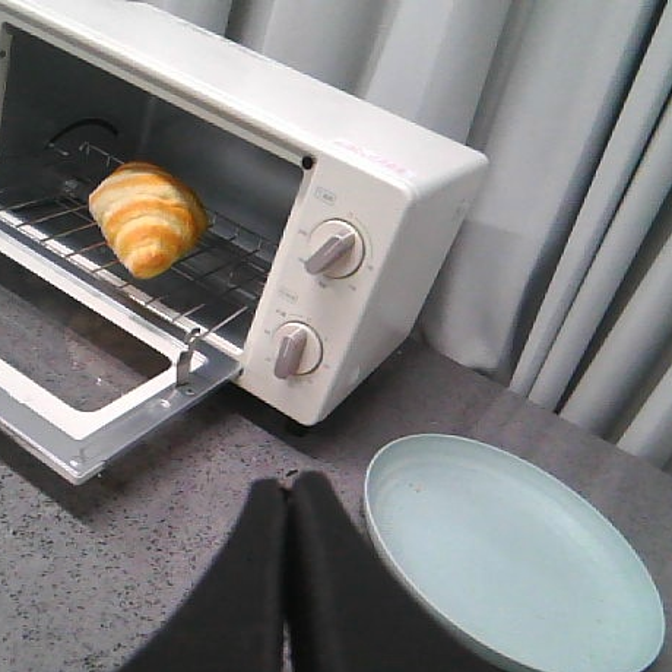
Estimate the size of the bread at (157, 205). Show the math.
Physical size ≈ 7.1 cm
Edge pixels: (109, 245), (184, 184)
Size in pixels = √((184 − 109)² + (245 − 184)²) = 97 px
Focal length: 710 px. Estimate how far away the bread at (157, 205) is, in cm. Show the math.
Distance from the camera = focal length × physical size ÷ size in pixels = 710 × 7.1 ÷ 97 = 52.0 cm
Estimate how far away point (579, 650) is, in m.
0.420
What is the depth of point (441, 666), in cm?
6.4
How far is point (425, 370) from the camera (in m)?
0.679
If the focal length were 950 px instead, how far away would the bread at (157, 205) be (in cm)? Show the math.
Distance from the camera = focal length × physical size ÷ size in pixels = 950 × 7.1 ÷ 97 = 69.5 cm
